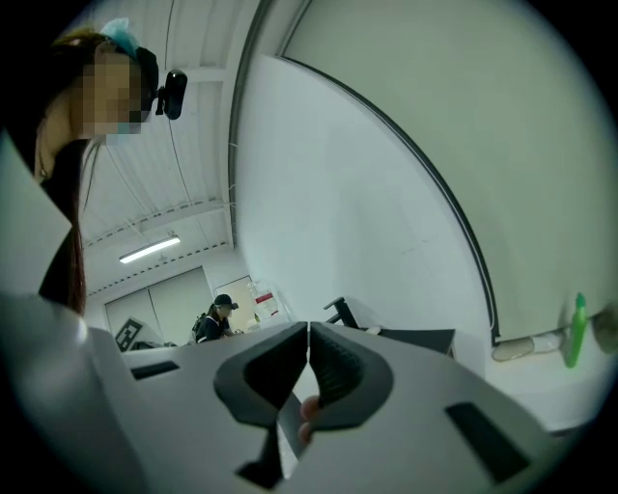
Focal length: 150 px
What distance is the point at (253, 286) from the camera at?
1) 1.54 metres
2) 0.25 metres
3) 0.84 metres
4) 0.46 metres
1
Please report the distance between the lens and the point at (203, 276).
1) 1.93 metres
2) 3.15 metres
2
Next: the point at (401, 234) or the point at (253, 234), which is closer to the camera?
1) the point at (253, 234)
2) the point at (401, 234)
2
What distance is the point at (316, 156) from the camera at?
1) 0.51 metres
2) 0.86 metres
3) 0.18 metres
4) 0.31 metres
1
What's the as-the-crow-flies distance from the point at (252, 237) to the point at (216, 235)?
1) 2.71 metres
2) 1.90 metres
2
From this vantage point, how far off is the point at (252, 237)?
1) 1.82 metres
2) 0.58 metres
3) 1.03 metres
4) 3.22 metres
1
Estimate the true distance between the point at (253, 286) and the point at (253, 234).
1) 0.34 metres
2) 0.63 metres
2
